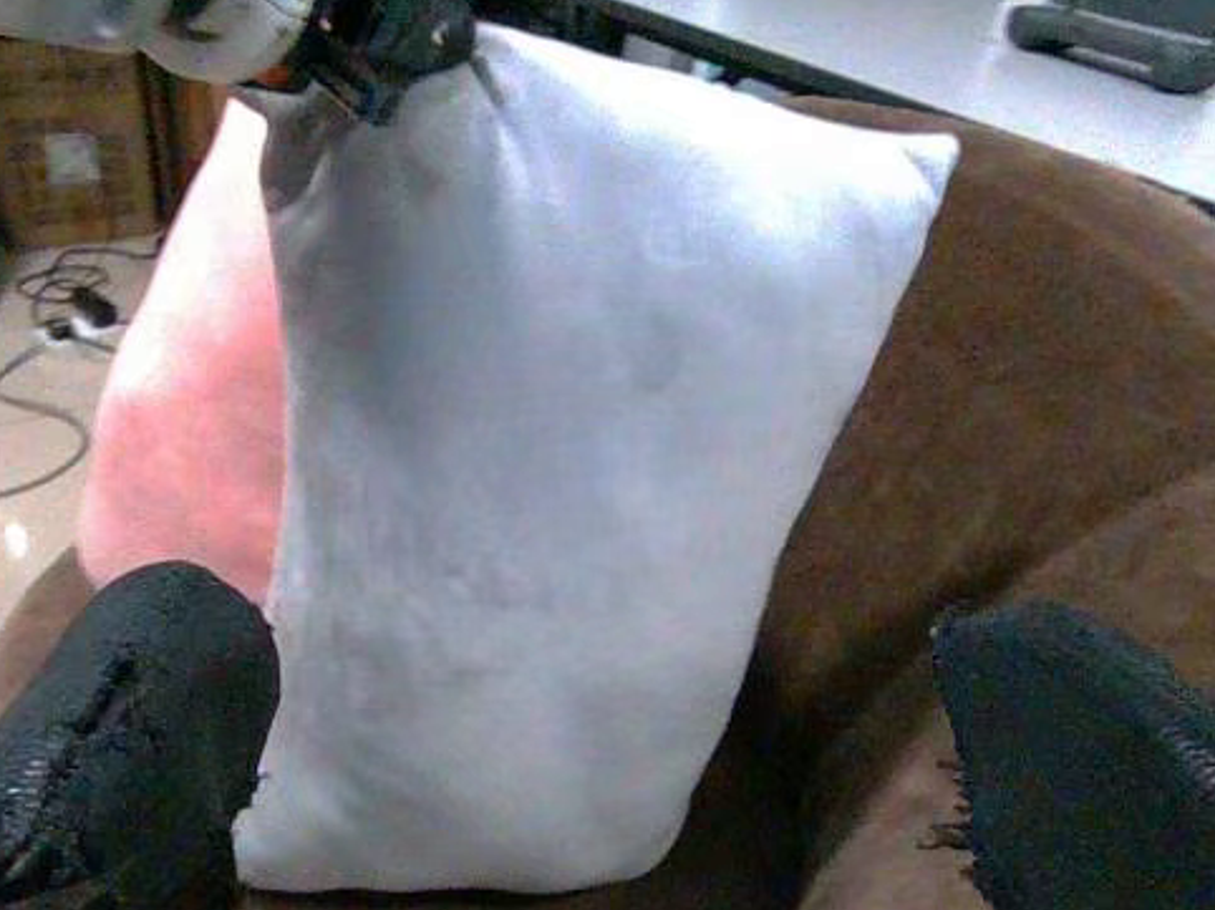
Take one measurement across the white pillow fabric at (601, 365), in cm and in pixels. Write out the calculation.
Physical size ≈ 38.9 cm
Endpoints: (579, 886), (614, 62)
Apparent size = sqrt((614 - 579)^2 + (886 - 62)^2) = 825 px
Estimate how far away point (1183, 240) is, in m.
0.54
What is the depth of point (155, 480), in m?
0.55
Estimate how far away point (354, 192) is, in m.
0.39
